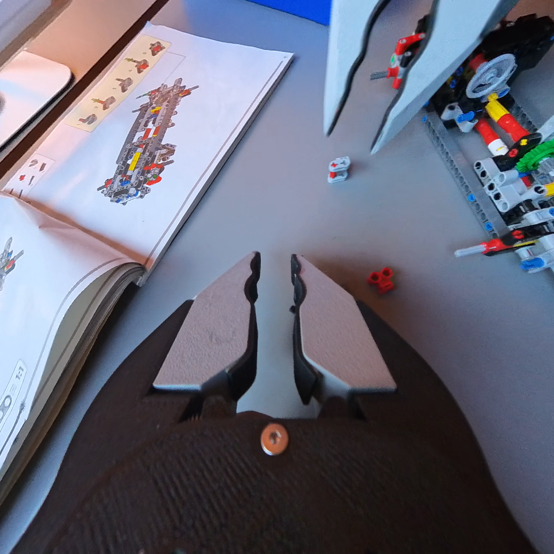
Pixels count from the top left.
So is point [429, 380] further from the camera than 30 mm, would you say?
Yes

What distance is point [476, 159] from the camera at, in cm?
17.9 cm

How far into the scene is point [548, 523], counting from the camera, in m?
0.112 m

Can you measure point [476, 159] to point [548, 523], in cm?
22.1 cm

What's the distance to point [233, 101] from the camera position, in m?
0.227 m

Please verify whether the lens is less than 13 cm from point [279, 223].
No

